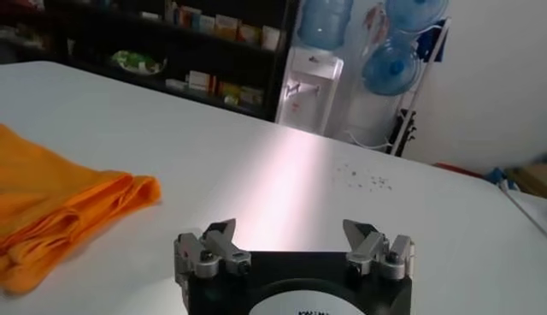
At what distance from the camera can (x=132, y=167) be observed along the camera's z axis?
0.42 meters

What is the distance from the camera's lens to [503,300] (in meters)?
0.34

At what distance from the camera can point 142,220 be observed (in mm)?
330

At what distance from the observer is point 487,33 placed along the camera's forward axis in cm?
161.4

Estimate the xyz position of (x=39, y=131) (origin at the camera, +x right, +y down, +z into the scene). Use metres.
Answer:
(-0.387, -0.045, 0.453)

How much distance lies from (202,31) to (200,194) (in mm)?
1665

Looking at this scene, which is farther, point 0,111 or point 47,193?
point 0,111

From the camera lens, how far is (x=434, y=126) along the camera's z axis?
189.5 cm

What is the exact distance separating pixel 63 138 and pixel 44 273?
279 millimetres

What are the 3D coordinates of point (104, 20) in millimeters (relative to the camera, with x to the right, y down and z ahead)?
(-1223, -978, 1973)

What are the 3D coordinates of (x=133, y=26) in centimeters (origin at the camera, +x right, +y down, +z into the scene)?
(-100.3, -92.9, 194.9)

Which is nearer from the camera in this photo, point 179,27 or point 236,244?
point 236,244

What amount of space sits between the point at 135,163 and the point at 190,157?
8.5 centimetres

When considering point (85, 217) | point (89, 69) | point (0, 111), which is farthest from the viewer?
point (89, 69)

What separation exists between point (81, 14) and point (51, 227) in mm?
2353

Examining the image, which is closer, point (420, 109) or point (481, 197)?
point (481, 197)

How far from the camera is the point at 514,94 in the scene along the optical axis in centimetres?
171.9

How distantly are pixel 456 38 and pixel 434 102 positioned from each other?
38.6 cm

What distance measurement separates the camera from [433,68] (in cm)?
174.4

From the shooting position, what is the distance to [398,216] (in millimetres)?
447

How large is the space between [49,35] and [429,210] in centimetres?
270.1

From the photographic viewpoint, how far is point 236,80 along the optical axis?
6.447 ft

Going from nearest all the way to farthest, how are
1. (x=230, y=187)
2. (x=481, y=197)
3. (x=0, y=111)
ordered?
(x=230, y=187) → (x=0, y=111) → (x=481, y=197)
